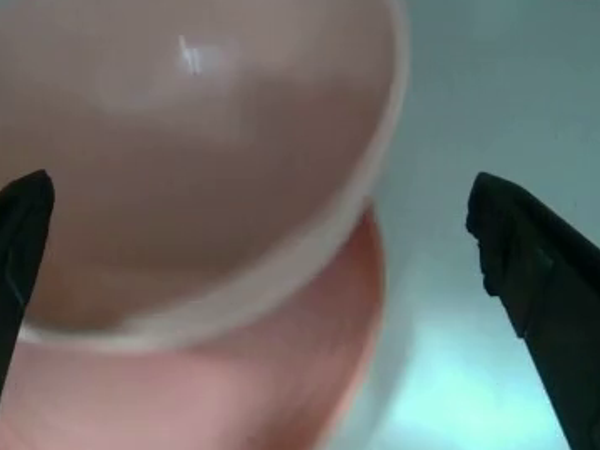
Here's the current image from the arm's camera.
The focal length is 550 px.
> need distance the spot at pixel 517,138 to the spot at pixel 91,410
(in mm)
159
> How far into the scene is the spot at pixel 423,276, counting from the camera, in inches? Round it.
7
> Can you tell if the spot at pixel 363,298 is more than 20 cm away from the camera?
no
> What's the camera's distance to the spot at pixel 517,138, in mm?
187
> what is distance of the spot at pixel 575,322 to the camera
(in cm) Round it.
9
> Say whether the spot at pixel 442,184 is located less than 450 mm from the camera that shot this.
yes
